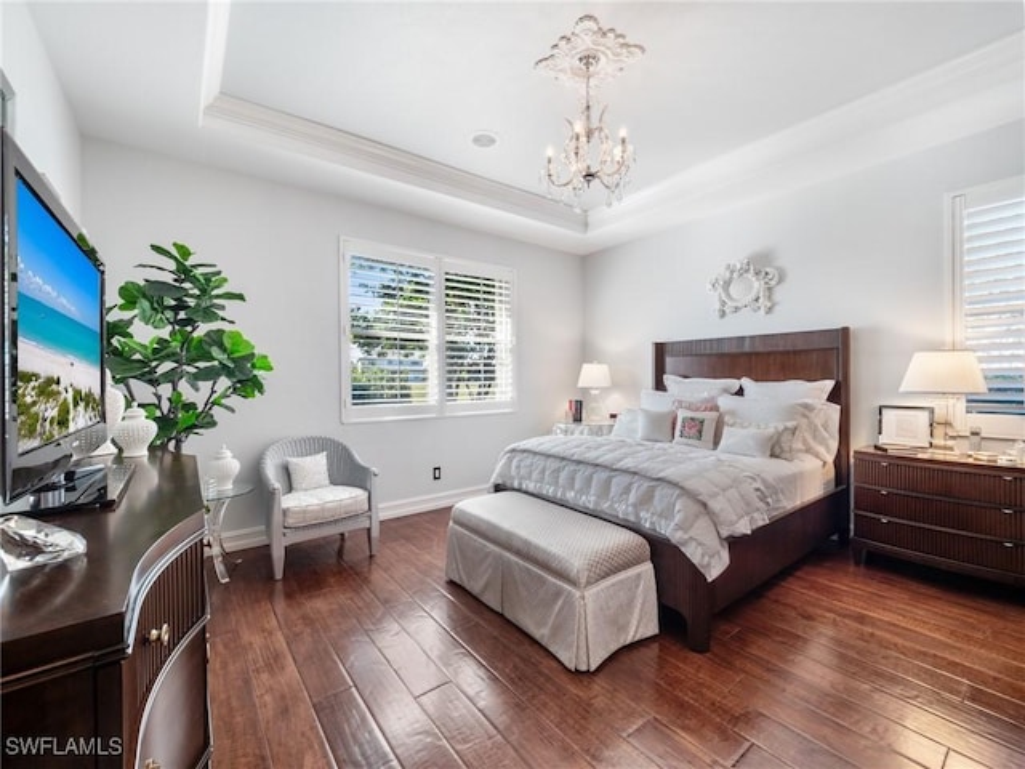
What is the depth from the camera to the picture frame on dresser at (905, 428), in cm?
306.1
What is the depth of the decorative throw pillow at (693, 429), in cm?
341.6
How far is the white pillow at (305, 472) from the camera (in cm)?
333.6
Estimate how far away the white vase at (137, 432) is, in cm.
185.5
